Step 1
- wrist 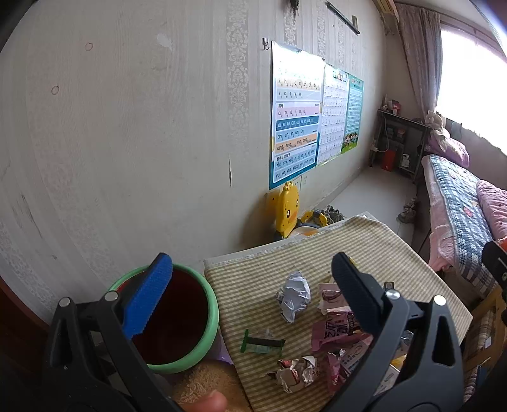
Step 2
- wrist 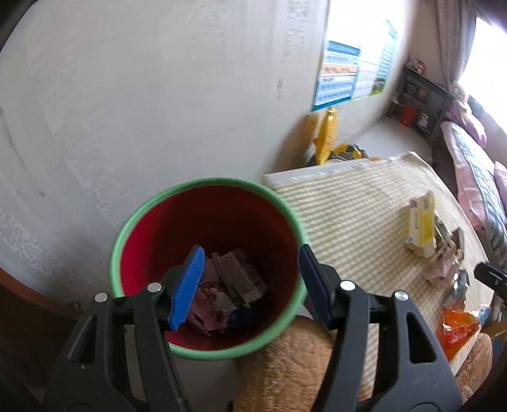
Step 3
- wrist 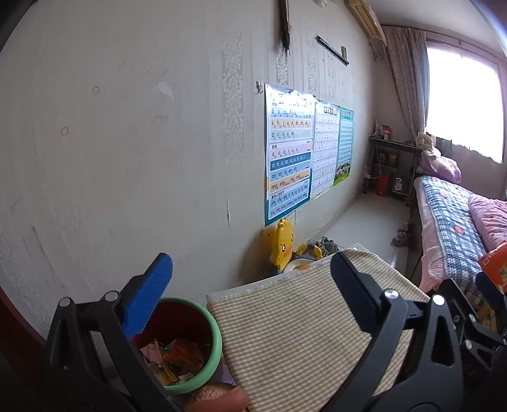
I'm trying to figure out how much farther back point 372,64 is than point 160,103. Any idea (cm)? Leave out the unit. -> 133.3
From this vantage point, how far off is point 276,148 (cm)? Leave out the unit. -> 75.3
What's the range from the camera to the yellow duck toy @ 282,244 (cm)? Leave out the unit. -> 82.5
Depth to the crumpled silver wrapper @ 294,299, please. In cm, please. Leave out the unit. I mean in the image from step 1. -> 29.7
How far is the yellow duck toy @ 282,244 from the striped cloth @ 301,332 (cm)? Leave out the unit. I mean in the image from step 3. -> 50.1
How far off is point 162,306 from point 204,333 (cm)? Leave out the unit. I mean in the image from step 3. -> 12.0
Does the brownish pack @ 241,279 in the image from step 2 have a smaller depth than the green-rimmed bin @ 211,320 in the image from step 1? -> No
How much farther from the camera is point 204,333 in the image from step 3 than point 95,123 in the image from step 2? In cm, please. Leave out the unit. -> 16.0
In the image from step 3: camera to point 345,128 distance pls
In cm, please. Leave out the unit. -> 128.5
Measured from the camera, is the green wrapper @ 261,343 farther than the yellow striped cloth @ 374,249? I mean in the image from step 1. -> No
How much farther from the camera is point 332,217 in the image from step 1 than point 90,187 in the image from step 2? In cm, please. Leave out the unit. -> 88.1
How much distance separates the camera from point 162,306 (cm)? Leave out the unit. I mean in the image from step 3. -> 38.3
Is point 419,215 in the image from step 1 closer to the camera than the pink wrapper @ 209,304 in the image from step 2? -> No
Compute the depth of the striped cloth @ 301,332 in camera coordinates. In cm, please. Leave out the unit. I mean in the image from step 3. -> 33.3
